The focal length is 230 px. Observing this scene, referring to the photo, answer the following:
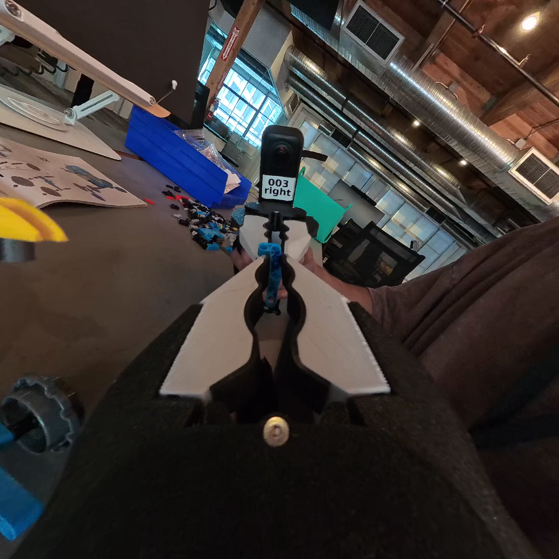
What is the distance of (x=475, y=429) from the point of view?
25.3cm

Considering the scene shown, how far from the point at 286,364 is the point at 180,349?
0.208 meters

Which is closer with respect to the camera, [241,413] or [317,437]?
[317,437]

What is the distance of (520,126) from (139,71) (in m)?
4.791

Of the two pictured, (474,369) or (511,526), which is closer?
(511,526)

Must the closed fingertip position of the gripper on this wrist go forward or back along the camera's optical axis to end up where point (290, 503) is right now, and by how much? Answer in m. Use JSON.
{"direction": "back", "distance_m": 0.111}

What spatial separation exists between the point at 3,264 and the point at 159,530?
0.236 metres

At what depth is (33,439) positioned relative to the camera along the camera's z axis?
10.9 cm

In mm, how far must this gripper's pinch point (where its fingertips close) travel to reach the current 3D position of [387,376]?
100

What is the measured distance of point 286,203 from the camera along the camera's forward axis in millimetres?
296

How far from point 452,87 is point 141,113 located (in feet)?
14.350

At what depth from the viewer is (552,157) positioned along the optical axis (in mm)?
3250

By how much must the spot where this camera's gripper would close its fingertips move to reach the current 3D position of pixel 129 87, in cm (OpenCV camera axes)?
(-25.0, -30.7, 24.0)

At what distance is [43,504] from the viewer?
4.06 inches

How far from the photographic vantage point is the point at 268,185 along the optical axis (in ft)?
0.918

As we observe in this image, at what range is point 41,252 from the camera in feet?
0.665

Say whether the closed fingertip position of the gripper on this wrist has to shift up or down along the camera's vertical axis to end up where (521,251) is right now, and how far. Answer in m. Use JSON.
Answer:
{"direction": "up", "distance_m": 0.027}

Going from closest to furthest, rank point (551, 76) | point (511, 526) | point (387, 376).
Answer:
point (511, 526), point (387, 376), point (551, 76)

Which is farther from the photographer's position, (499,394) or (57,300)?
(499,394)

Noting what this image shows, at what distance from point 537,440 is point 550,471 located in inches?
0.98

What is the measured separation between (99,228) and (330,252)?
11.022 ft

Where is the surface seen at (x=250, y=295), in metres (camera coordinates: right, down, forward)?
(-0.012, 0.007, 0.098)

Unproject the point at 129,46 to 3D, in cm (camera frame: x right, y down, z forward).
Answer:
(-24.9, -38.6, 38.9)

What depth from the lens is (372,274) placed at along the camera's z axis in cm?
154.2

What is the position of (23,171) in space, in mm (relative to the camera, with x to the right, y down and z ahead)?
(-273, -115, 250)

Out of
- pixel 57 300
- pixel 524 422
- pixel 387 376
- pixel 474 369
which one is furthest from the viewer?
pixel 474 369

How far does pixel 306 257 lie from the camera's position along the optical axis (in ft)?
0.937
